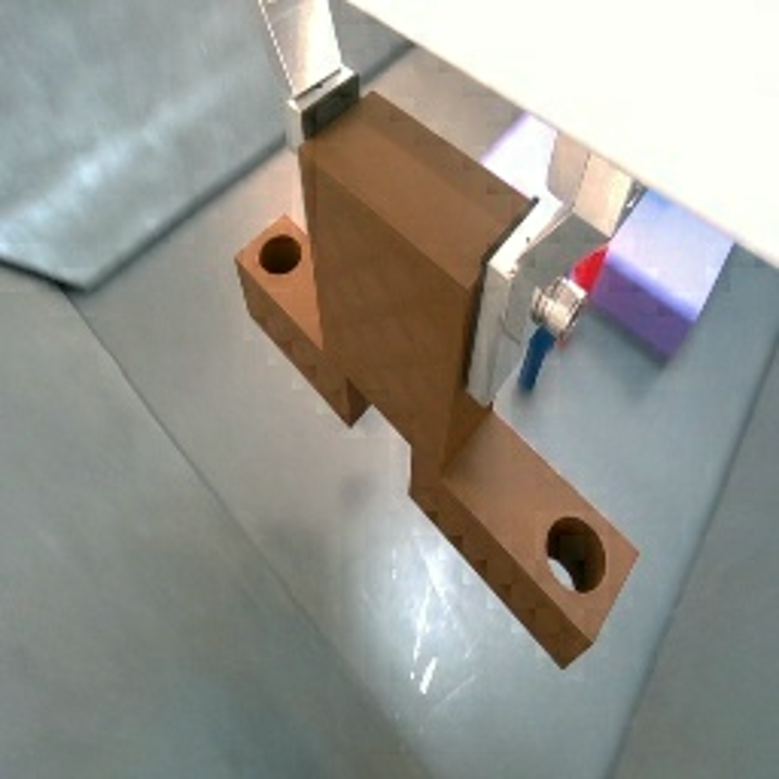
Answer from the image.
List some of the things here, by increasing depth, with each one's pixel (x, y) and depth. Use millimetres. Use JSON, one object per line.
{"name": "blue plastic object", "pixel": [540, 342], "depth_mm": 391}
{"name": "red plastic object", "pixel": [588, 272], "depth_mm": 399}
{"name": "purple box", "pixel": [661, 266], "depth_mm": 435}

